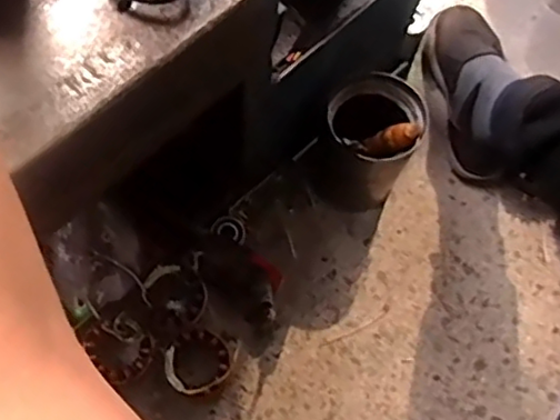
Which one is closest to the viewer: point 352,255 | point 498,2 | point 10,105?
point 10,105

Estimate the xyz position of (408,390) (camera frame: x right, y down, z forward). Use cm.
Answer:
(15.7, 22.5, 86.4)

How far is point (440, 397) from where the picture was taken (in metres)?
0.865

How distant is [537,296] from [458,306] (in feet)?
0.339

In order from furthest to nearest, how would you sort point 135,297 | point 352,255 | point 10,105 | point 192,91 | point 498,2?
point 498,2 > point 352,255 > point 135,297 > point 192,91 > point 10,105

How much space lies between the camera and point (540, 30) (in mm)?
1079

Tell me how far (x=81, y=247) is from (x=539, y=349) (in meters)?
0.594

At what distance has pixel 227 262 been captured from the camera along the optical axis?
0.861 m

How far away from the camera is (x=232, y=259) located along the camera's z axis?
0.862m

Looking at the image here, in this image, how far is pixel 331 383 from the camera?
0.862 metres

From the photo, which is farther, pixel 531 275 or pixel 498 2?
pixel 498 2

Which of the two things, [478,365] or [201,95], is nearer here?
[201,95]

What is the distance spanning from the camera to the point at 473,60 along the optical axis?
3.082 feet

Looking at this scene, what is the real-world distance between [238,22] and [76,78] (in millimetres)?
163

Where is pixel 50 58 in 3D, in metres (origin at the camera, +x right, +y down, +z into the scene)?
(-0.180, -0.119, 0.497)

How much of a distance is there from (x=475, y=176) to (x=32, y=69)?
668 mm

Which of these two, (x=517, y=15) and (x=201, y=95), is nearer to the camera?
(x=201, y=95)

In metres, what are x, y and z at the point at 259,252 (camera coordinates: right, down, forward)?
(-0.029, 0.058, 0.903)

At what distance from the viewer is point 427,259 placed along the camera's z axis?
3.057 ft

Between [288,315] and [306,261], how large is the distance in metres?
0.079

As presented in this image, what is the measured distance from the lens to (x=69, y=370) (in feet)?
0.622

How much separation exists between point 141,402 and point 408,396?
1.099 ft

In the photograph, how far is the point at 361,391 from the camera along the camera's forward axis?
0.861 meters
